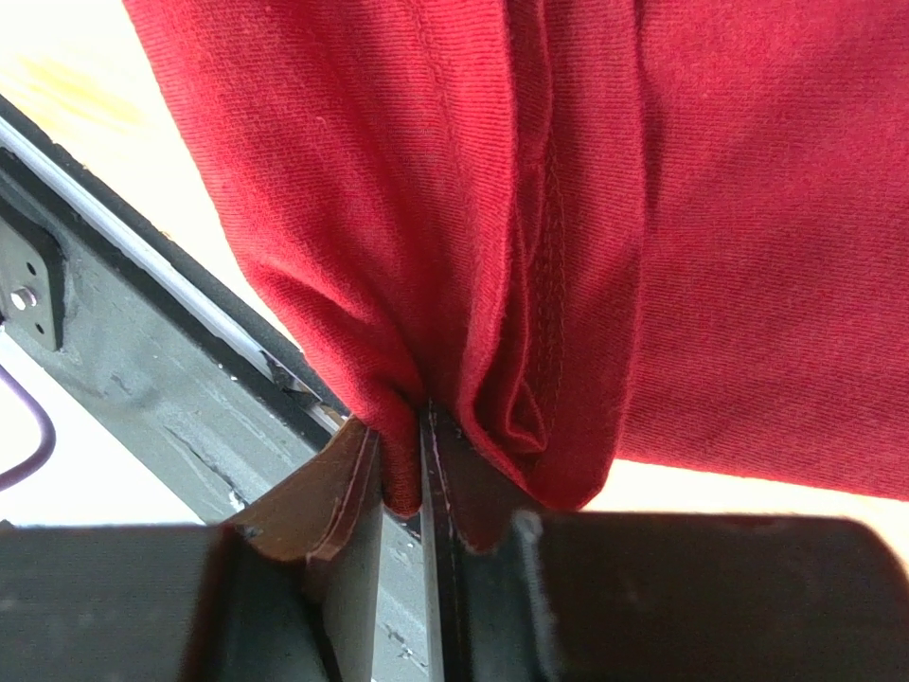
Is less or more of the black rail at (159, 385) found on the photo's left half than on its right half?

More

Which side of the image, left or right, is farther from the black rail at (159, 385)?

Right

